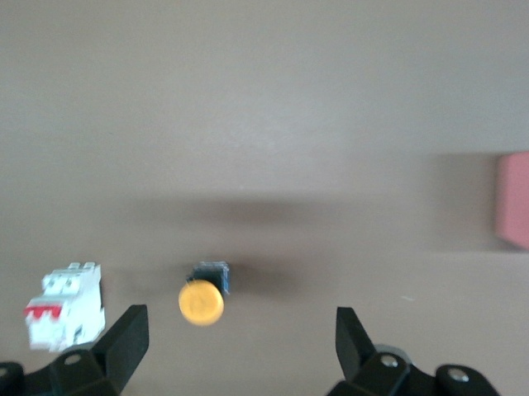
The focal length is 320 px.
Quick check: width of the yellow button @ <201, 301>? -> About 3.9 cm.
